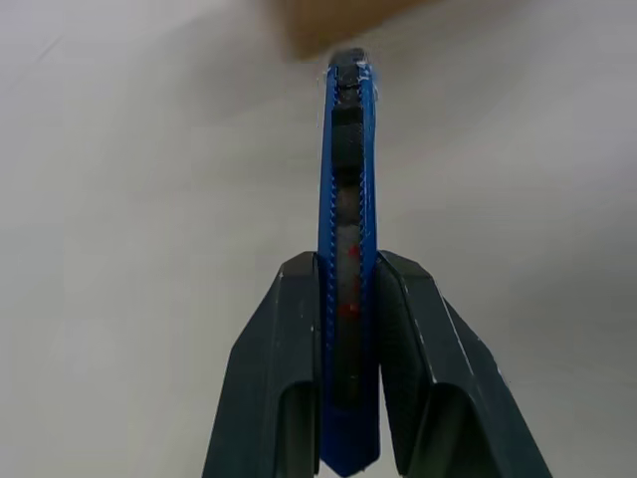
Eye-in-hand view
From the camera, how far is the point at (414, 322) (millimetres)? No need to be exact. Leave out the unit.
65

Given the point at (363, 97) and the point at (340, 387), return the one farther from the camera.
point at (363, 97)

Which sits in front relative to the camera, the point at (360, 212) or the point at (343, 74)?
point at (360, 212)

Is the camera closer to the point at (336, 199) than to the point at (292, 312)? Return a boolean.
False

Length of the straight line joining the point at (360, 212) and the point at (292, 312) (millimetres)? No need to be exact. Leave out the unit.
35

